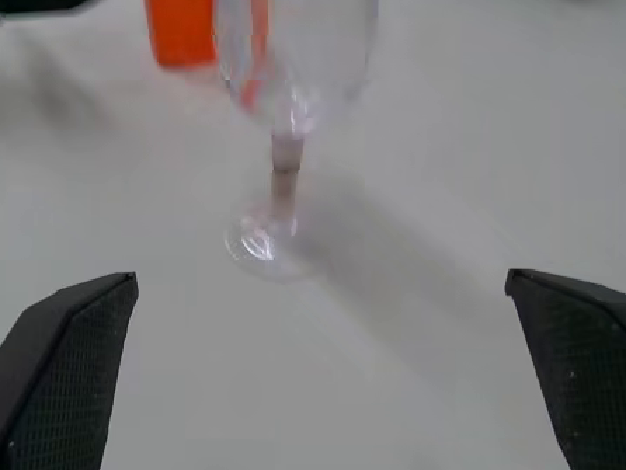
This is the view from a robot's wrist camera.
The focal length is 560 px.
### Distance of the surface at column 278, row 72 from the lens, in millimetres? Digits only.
223

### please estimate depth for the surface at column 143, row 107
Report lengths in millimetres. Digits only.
393

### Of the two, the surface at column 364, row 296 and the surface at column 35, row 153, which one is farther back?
surface at column 35, row 153

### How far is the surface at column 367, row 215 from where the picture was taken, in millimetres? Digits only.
339

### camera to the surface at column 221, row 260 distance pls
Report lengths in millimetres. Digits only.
304

